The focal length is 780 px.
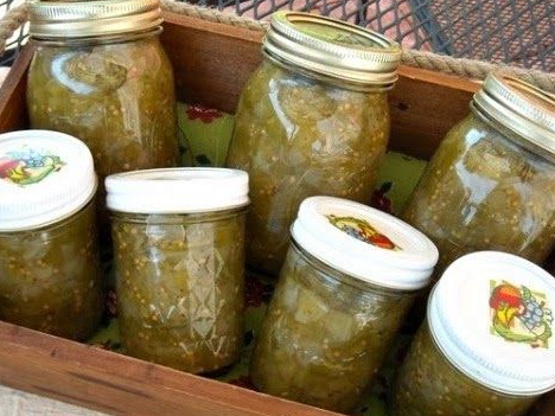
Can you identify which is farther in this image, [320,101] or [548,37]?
[548,37]

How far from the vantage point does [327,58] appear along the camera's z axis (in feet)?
1.85

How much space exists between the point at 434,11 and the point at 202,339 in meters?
0.50

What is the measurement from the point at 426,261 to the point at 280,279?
116mm

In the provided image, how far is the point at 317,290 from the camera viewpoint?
0.54 meters

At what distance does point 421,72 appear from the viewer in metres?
0.68

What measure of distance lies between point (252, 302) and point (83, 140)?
8.0 inches

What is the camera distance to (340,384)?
57cm

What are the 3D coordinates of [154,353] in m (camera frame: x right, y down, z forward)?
(-0.09, 0.11, 0.58)

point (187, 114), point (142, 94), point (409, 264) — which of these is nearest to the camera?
point (409, 264)

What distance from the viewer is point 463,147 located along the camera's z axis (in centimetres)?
59

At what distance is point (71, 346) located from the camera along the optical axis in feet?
1.64

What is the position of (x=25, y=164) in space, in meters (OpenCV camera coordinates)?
(-0.18, -0.03, 0.56)

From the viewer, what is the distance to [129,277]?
57 cm

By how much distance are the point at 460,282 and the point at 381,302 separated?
0.05m

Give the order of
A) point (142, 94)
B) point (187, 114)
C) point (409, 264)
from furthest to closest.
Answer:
point (187, 114) → point (142, 94) → point (409, 264)

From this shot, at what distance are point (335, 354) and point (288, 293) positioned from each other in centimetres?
5

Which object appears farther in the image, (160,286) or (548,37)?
(548,37)

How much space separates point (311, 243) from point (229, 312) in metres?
0.10

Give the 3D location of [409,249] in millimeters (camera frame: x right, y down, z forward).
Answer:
(93, 29, 548)

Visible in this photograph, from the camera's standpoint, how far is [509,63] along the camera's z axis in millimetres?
842

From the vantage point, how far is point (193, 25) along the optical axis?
27.5 inches

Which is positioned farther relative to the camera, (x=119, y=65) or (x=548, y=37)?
(x=548, y=37)
